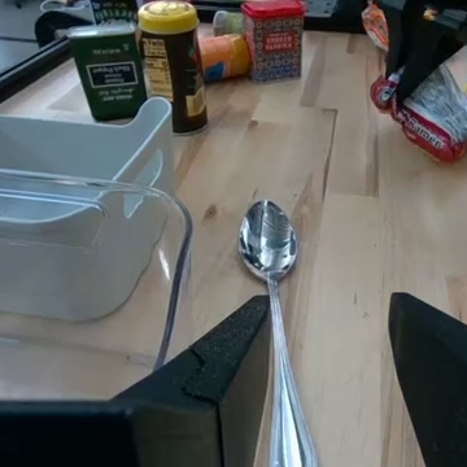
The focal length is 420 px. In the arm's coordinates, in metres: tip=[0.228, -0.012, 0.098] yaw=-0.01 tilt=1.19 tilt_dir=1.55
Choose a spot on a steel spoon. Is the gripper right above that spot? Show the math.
Steel spoon: at (267, 244)
Where the gripper would land: below the image
Error right in the image: about -0.023 m
Error up in the image: about 0.132 m
Image right, in the arm's axes = (cos(yaw), sin(yaw)) = (cos(-0.01), sin(-0.01)) = (1.000, -0.010)
Image up, in the arm's axes = (-sin(yaw), cos(yaw)) = (0.010, 1.000)
Move = error right * image right + error up * image up = -0.023 * (1.000, -0.010) + 0.132 * (0.010, 1.000) = (-0.022, 0.132) m
New position = tip + move = (0.228, -0.012) + (-0.022, 0.132) = (0.206, 0.120) m
Length of the move = sqrt((-0.022)^2 + 0.132^2) = 0.134 m
Lined up (within 0.02 m)? 0.134 >= 0.02, so no
